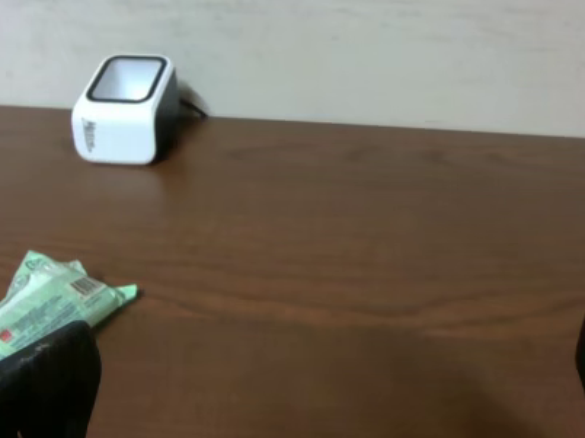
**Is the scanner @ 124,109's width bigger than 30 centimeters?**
No.

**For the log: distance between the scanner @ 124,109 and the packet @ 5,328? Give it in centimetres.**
Straight-line distance, the scanner @ 124,109 to the packet @ 5,328: 26.0 centimeters.

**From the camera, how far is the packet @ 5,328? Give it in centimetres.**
The estimated depth of the packet @ 5,328 from the camera is 27.0 centimeters.

